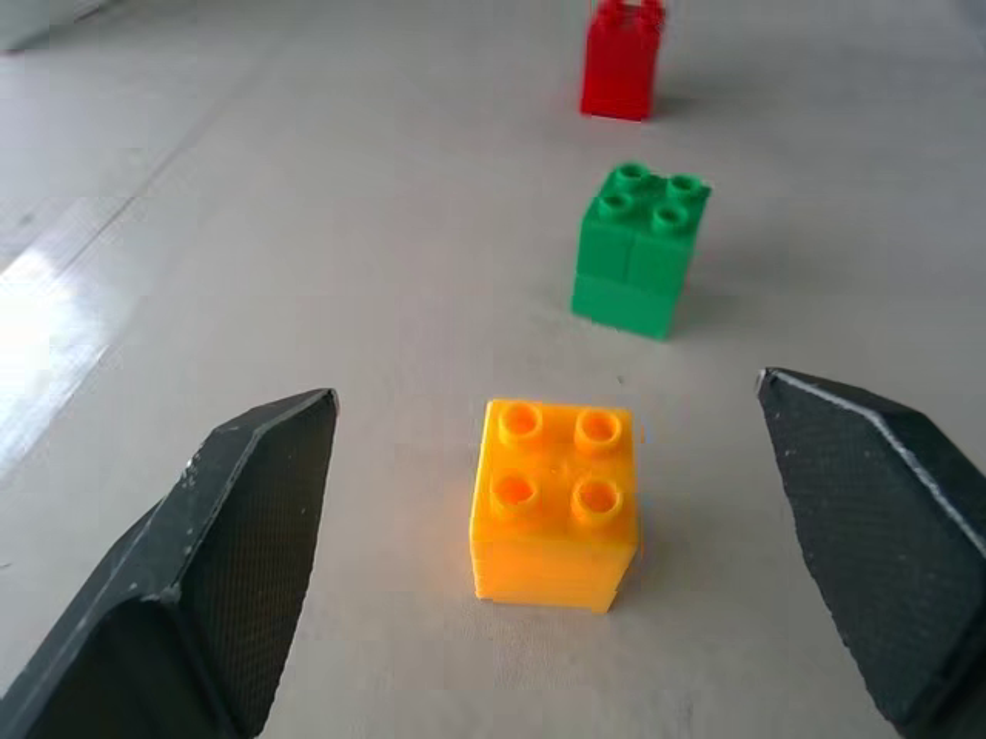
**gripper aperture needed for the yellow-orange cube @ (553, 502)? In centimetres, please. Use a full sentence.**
The true width of the yellow-orange cube @ (553, 502) is 3.0 cm.

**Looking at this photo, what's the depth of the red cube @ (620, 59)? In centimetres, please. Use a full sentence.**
The red cube @ (620, 59) appears at a camera distance of 25.3 cm.

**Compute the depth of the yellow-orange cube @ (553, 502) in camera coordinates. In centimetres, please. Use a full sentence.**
The yellow-orange cube @ (553, 502) has a depth from the camera of 11.3 cm.

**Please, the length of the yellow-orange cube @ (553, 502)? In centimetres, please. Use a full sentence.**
The longest side of the yellow-orange cube @ (553, 502) is approximately 4.4 cm.

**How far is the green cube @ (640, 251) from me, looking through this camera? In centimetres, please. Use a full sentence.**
Measured from the camera, the green cube @ (640, 251) is 16.8 cm away.

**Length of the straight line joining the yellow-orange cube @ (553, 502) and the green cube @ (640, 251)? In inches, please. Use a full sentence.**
The yellow-orange cube @ (553, 502) and the green cube @ (640, 251) are 3.3 in apart.

